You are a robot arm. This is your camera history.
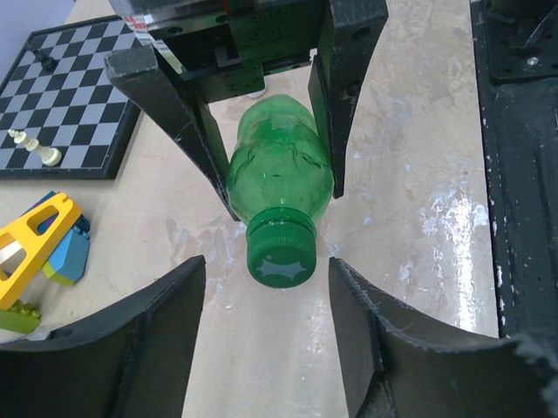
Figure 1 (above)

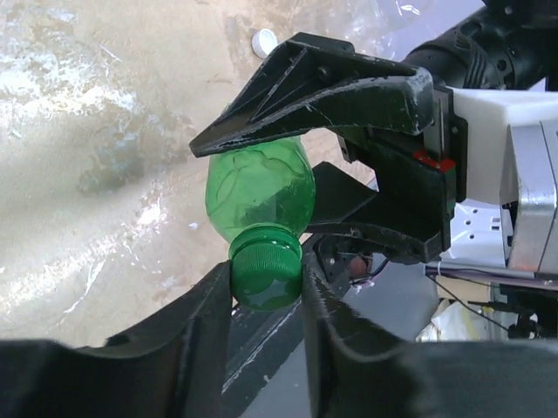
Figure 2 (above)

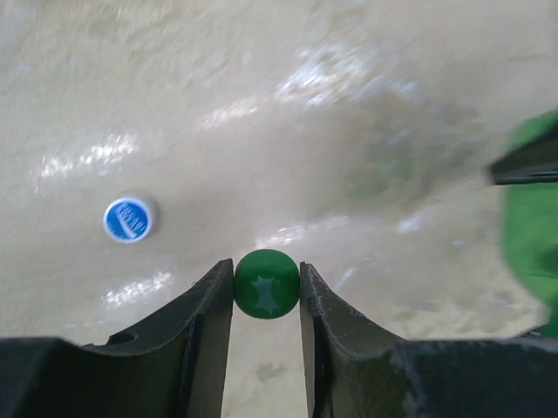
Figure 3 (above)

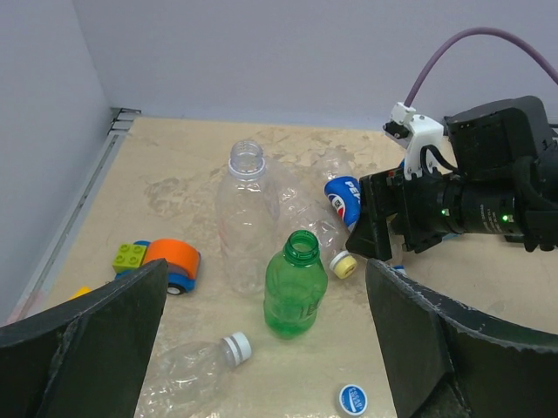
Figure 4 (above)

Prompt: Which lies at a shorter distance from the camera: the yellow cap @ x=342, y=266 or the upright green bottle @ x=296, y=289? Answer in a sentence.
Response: In the depth comparison of the yellow cap @ x=342, y=266 and the upright green bottle @ x=296, y=289, the closer one is the upright green bottle.

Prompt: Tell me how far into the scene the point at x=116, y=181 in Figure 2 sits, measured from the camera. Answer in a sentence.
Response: The camera sees the point at x=116, y=181 in Figure 2 at a depth of 288 millimeters.

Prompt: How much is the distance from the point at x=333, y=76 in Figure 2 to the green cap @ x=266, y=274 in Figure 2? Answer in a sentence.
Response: The actual distance between the point at x=333, y=76 in Figure 2 and the green cap @ x=266, y=274 in Figure 2 is close to 101 millimeters.

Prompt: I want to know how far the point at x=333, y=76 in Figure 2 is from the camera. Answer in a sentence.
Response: Looking through the camera, the point at x=333, y=76 in Figure 2 is about 165 millimeters away.

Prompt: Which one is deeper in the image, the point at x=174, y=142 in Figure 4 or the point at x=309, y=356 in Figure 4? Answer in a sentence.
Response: Between the point at x=309, y=356 in Figure 4 and the point at x=174, y=142 in Figure 4, the greater distance from the camera belongs to the point at x=174, y=142 in Figure 4.

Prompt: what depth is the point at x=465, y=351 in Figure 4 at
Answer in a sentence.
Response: The camera sees the point at x=465, y=351 in Figure 4 at a depth of 69 millimeters.

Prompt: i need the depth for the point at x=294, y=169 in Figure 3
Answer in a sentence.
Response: Seen from the camera, the point at x=294, y=169 in Figure 3 lies at a depth of 243 millimeters.

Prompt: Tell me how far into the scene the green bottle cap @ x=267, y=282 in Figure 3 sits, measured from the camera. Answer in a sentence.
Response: The green bottle cap @ x=267, y=282 in Figure 3 has a depth from the camera of 142 millimeters.

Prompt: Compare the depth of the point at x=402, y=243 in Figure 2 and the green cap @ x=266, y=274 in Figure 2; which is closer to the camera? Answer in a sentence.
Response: Between the point at x=402, y=243 in Figure 2 and the green cap @ x=266, y=274 in Figure 2, the one more in the foreground is the green cap @ x=266, y=274 in Figure 2.

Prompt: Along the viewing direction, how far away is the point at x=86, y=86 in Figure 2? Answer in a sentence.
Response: From the lens, the point at x=86, y=86 in Figure 2 is about 270 millimeters away.

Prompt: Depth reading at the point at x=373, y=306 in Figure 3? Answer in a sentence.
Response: From where the picture was taken, the point at x=373, y=306 in Figure 3 is about 272 millimeters away.

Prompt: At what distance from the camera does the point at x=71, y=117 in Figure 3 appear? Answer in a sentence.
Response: Along the camera's viewing axis, the point at x=71, y=117 in Figure 3 is 209 millimeters out.

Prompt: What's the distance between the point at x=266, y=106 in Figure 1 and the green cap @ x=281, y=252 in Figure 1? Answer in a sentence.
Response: Measured in 3D, the distance from the point at x=266, y=106 in Figure 1 to the green cap @ x=281, y=252 in Figure 1 is 118 millimeters.

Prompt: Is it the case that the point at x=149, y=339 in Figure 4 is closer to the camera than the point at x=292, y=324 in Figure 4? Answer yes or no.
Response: Yes

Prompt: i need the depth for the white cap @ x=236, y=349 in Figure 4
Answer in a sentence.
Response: Looking through the camera, the white cap @ x=236, y=349 in Figure 4 is about 350 millimeters away.

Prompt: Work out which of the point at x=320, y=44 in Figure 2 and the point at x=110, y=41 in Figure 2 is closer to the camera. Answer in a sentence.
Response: Looking at the point at x=320, y=44 in Figure 2 and the point at x=110, y=41 in Figure 2, the camera sits closer to the point at x=320, y=44 in Figure 2.

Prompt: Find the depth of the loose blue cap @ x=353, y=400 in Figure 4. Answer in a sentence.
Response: The camera's distance to the loose blue cap @ x=353, y=400 in Figure 4 comes out to 339 millimeters.

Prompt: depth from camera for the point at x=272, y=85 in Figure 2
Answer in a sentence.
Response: The image puts the point at x=272, y=85 in Figure 2 at a depth of 189 millimeters.

